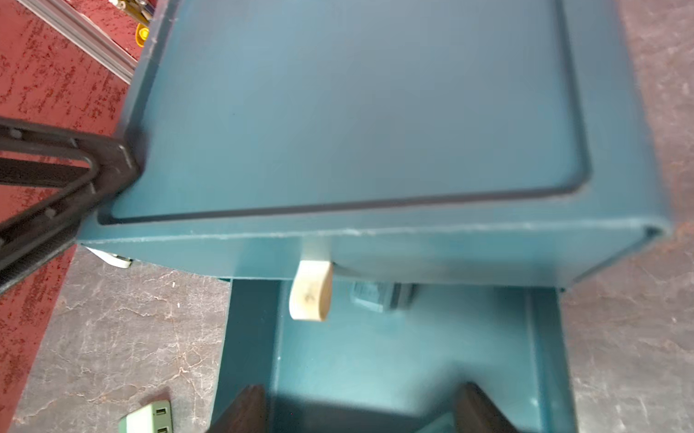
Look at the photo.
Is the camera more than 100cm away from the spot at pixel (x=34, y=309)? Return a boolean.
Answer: false
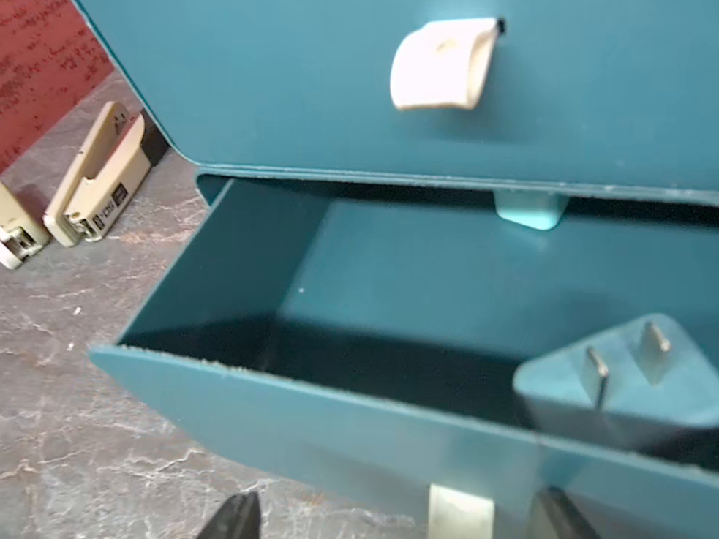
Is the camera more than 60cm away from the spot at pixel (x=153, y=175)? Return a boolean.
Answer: false
